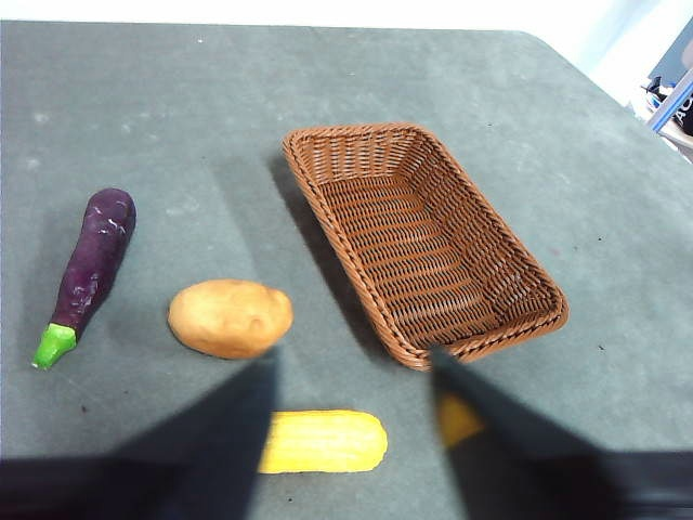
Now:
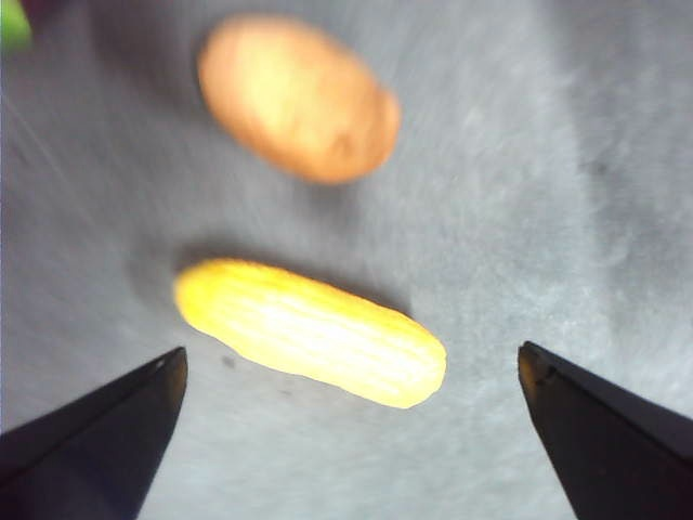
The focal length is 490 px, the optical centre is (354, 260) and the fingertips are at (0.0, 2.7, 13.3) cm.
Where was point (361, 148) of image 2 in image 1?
[268, 321]
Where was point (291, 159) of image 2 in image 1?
[231, 343]
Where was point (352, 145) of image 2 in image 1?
[262, 321]
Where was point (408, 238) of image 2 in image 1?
[337, 370]
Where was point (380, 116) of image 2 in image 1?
[274, 300]
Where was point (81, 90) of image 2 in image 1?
[108, 360]
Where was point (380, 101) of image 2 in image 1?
[271, 293]
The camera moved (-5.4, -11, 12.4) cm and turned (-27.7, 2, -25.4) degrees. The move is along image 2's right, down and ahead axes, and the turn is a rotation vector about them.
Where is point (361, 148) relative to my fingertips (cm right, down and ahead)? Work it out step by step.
In image 1: (268, 321)
Lens distortion: small
Without the rotation = (268, 321) rotated by (27.7, -2, 25.4) degrees = (279, 31)
Parallax in y = 31 − 148 = -117 px
Pixels from centre = 31 − 260 = -229 px
Depth = (focal length × move down − pixels from centre × move ahead) ÷ parallax = (490 × (-11) − (-229) × 12.4) ÷ (-117) = (-5390 − (-2839.6)) ÷ (-117) = -2550.4 ÷ (-117) = 21.8 cm
Right of the camera = (x − centre x) × depth ÷ focal length = (361 − 354) × 21.8 ÷ 490 = 0.3 cm
Down from the camera = (y − centre y) × depth ÷ focal length = (148 − 260) × 21.8 ÷ 490 = -5.0 cm
Offset = (right, down, depth) − fingertips = (0.3, -5.0, 21.8) − (0.0, 2.7, 13.3) = (0.3, -7.7, 8.5) cm
Between the fingers? no
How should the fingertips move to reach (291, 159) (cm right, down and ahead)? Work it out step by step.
In image 1: (231, 343)
Lens distortion: small
Without the rotation = (231, 343) rotated by (27.7, -2, 25.4) degrees = (234, 36)
Parallax in y = 36 − 159 = -123 px
Pixels from centre = 36 − 260 = -224 px
Depth = (focal length × move down − pixels from centre × move ahead) ÷ parallax = (490 × (-11) − (-224) × 12.4) ÷ (-123) = (-5390 − (-2777.6)) ÷ (-123) = -2612.4 ÷ (-123) = 21.2 cm
Right of the camera = (x − centre x) × depth ÷ focal length = (291 − 354) × 21.2 ÷ 490 = -2.7 cm
Down from the camera = (y − centre y) × depth ÷ focal length = (159 − 260) × 21.2 ÷ 490 = -4.4 cm
Offset = (right, down, depth) − fingertips = (-2.7, -4.4, 21.2) − (0.0, 2.7, 13.3) = (-2.7, -7.1, 7.9) cm
Between the fingers? no
